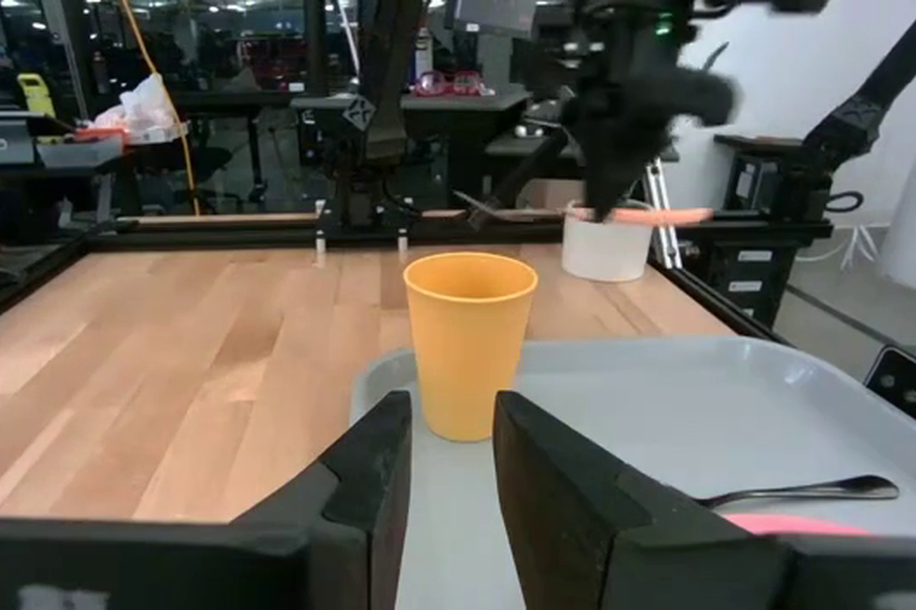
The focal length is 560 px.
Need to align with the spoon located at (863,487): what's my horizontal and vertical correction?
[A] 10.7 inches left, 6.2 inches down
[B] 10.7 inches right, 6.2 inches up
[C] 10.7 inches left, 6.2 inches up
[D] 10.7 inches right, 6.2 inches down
[D]
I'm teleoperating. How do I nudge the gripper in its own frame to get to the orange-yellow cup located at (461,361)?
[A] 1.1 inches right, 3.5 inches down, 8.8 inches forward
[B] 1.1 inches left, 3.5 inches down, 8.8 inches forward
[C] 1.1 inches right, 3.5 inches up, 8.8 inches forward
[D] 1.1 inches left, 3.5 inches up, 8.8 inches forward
[A]
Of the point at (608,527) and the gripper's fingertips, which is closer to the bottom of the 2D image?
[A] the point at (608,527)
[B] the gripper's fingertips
[A]
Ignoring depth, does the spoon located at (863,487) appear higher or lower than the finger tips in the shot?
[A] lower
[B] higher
[A]
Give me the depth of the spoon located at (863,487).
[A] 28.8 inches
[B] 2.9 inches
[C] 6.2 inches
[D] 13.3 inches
[D]
